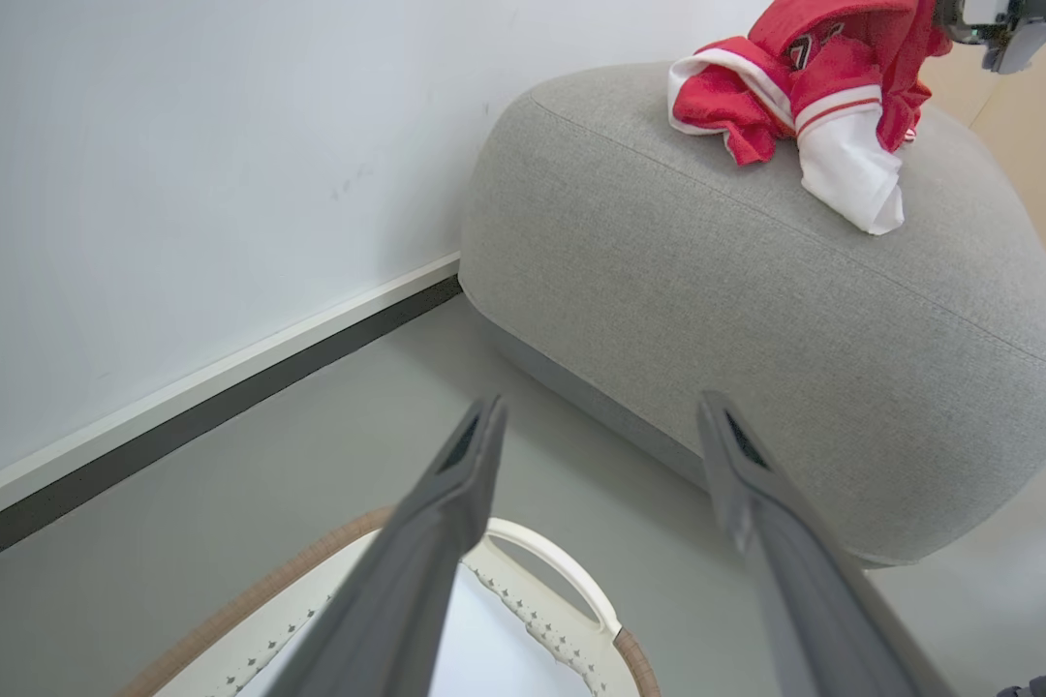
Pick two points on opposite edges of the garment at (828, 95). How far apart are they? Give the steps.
Real size ~ 19.3 cm
Edge pixels: (688, 57), (917, 120)
Apparent size = sqrt((917 - 688)**2 + (120 - 57)**2) = 238 px
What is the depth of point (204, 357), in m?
0.424
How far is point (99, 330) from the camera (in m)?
0.337
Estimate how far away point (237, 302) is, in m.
0.424
